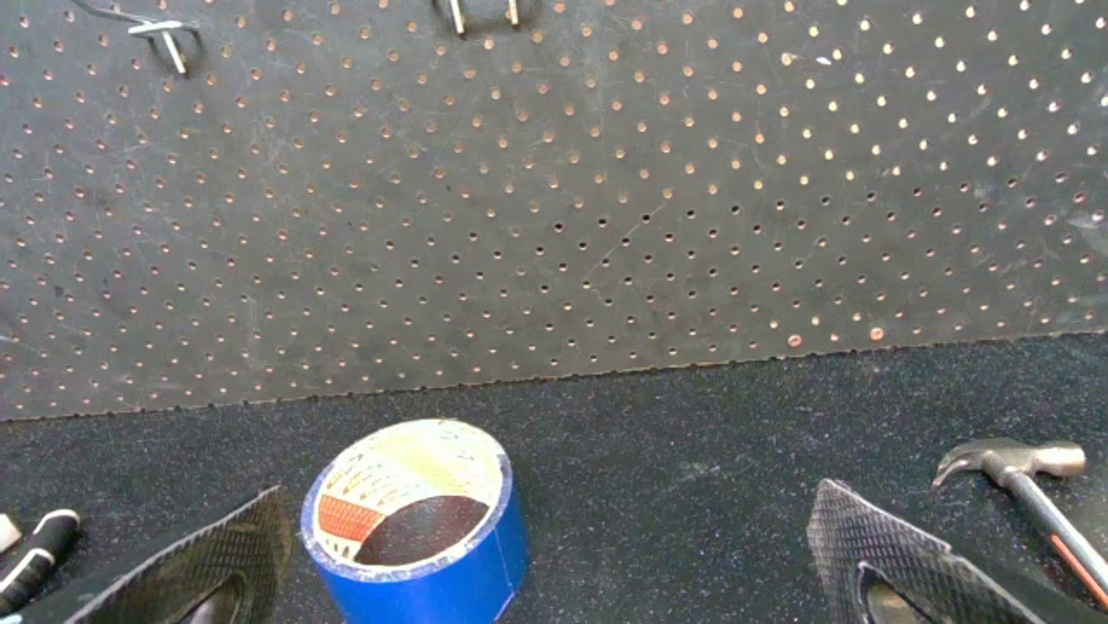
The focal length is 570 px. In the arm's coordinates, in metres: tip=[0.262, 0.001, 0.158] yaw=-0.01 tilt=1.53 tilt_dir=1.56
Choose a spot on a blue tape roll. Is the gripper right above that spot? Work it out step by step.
Blue tape roll: at (419, 517)
Where the gripper would land: below the image
Error right in the image ≈ -0.087 m
Error up in the image ≈ 0.127 m
Image right, in the arm's axes = (cos(yaw), sin(yaw)) = (cos(-0.01), sin(-0.01)) = (1.000, -0.010)
Image up, in the arm's axes = (-sin(yaw), cos(yaw)) = (0.010, 1.000)
Move = error right × image right + error up × image up = -0.087 × (1.000, -0.010) + 0.127 × (0.010, 1.000) = (-0.086, 0.128) m
New position = tip + move = (0.262, 0.001) + (-0.086, 0.128) = (0.176, 0.129) m
Distance to move = √((-0.086)² + 0.128²) = 0.154 m
Lined up (within 0.02 m)? 0.154 ≥ 0.02, so no
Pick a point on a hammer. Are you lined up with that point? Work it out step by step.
Hammer: at (1022, 477)
Where the gripper would land: below the image
Error right in the image ≈ 0.197 m
Error up in the image ≈ 0.117 m
Image right, in the arm's axes = (cos(yaw), sin(yaw)) = (cos(-0.01), sin(-0.01)) = (1.000, -0.010)
Image up, in the arm's axes = (-sin(yaw), cos(yaw)) = (0.010, 1.000)
Move = error right × image right + error up × image up = 0.197 × (1.000, -0.010) + 0.117 × (0.010, 1.000) = (0.198, 0.115) m
New position = tip + move = (0.262, 0.001) + (0.198, 0.115) = (0.460, 0.116) m
Distance to move = √(0.198² + 0.115²) = 0.229 m
Lined up (within 0.02 m)? 0.229 ≥ 0.02, so no
